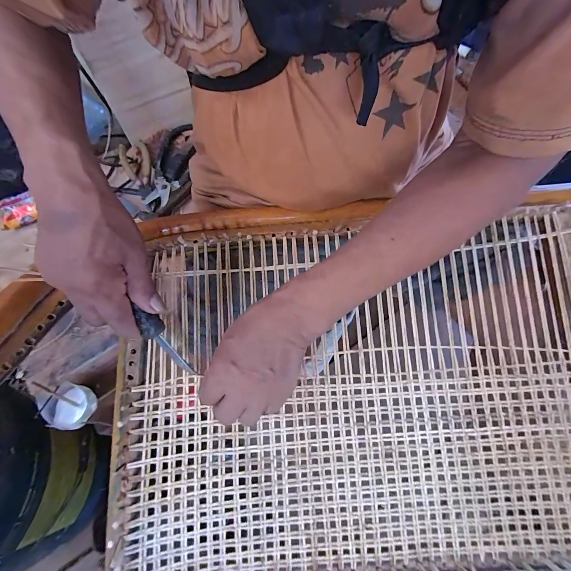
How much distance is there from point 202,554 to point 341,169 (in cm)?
39.9

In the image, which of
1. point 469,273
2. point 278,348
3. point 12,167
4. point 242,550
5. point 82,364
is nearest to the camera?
point 278,348

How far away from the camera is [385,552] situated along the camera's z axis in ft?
0.926

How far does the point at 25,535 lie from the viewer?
37.6 cm

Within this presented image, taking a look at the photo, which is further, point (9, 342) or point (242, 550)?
point (242, 550)

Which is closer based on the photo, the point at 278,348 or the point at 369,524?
the point at 278,348

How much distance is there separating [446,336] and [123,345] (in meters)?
0.349

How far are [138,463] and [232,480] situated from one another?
9.4cm

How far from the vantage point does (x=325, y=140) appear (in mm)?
257

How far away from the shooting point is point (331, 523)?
28.4cm

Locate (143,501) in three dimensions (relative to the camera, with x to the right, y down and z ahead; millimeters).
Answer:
(-135, 206, 269)

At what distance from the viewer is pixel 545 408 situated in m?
0.301

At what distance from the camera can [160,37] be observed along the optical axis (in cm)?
21.5

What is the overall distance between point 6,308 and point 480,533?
497 millimetres

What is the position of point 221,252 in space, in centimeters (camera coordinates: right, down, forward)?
(-7.5, -3.8, 33.0)

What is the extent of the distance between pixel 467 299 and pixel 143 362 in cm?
36.4

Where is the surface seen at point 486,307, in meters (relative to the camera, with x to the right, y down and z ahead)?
(0.229, 0.025, 0.320)

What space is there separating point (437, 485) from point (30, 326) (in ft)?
1.390

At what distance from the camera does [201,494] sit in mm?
279

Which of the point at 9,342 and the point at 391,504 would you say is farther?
the point at 391,504

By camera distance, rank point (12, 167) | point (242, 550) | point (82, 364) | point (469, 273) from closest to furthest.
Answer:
point (242, 550) → point (469, 273) → point (82, 364) → point (12, 167)

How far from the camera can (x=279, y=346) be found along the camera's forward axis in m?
0.238

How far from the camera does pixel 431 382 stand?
0.306 metres
